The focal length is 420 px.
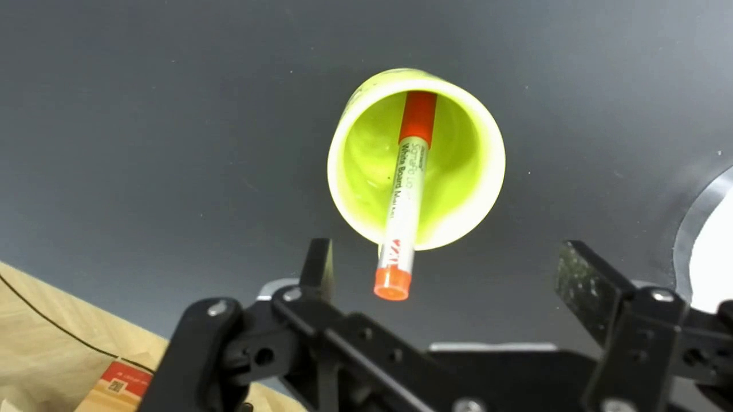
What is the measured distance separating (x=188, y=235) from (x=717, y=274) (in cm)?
40.3

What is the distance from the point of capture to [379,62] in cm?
27.3

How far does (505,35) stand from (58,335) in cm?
156.8

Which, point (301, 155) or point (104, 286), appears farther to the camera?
point (104, 286)

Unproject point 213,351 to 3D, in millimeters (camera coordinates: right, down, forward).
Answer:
(-34, 31, 92)

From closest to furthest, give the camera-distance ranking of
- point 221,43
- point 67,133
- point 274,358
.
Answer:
point 274,358 → point 221,43 → point 67,133

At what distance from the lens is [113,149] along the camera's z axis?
296 millimetres

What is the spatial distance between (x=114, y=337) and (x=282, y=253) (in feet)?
4.224

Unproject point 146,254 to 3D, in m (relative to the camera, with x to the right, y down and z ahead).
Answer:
(-0.174, 0.036, 0.329)

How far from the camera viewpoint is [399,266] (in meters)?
0.195

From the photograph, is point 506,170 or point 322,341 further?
point 506,170

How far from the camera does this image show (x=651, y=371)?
8.0 cm

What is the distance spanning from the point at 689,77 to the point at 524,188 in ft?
0.409

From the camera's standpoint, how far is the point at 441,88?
18.6 centimetres

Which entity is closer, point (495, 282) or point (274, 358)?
point (274, 358)

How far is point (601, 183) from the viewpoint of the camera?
0.305 m

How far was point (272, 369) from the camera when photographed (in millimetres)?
114

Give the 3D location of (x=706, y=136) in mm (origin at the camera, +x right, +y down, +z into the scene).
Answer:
(235, -50, 292)

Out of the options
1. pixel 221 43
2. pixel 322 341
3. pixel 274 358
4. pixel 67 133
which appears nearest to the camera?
pixel 322 341

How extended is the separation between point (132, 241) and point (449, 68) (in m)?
0.267

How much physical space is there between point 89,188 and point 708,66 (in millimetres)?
434

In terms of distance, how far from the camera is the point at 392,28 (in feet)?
0.872

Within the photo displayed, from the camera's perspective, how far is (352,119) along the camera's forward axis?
0.189 metres
